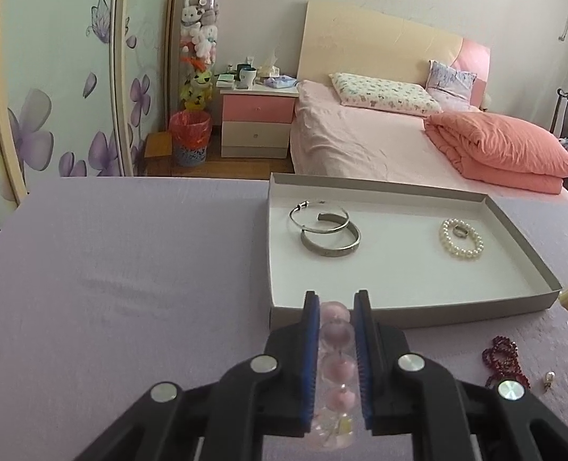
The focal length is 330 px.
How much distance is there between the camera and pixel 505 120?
123.5cm

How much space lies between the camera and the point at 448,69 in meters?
1.89

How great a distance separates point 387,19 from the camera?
1.79m

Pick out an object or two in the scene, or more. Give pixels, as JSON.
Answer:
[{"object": "pink bead bracelet", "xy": [335, 369]}]

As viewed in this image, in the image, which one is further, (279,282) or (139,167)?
(139,167)

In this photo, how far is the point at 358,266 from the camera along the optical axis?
0.33 meters

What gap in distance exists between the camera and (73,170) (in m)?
0.96

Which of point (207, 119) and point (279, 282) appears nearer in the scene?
point (279, 282)

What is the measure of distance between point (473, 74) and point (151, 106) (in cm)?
227.7

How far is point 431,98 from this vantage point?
183.2cm

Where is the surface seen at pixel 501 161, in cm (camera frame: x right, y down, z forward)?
(90.2, -28.9, 112.5)

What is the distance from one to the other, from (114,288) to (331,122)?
141.7cm

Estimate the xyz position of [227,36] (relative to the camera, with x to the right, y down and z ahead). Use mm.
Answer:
(-416, -1258, 1866)

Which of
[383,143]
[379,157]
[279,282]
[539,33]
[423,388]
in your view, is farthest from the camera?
[539,33]

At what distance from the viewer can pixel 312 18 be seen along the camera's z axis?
1781 mm

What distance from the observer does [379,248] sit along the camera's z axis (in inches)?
14.01

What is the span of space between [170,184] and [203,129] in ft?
4.99

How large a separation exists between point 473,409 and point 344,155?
1253 millimetres
